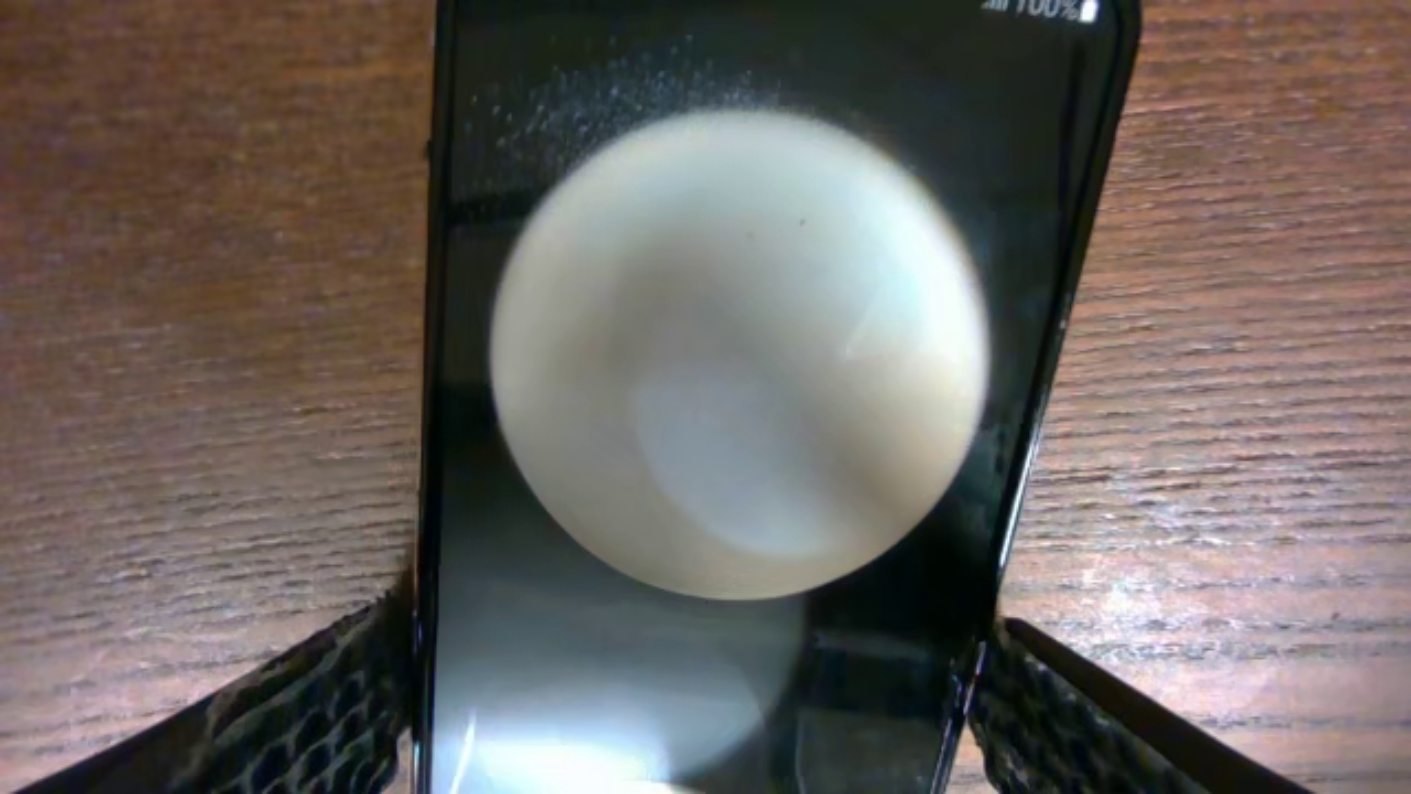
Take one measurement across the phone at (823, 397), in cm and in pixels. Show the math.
Real span ≈ 7.6 cm
Endpoints: (426, 392), (1046, 400)
Span in pixels = √((1046 − 426)² + (400 − 392)²) = 620 px
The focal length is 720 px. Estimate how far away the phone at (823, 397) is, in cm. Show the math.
Depth = focal length × real span ÷ span in pixels = 720 × 7.6 ÷ 620 = 8.8 cm
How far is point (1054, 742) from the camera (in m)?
0.080
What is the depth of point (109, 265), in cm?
8.6
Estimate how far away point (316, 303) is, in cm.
8.7
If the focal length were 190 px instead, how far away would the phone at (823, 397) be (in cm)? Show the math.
Depth = focal length × real span ÷ span in pixels = 190 × 7.6 ÷ 620 = 2.3 cm
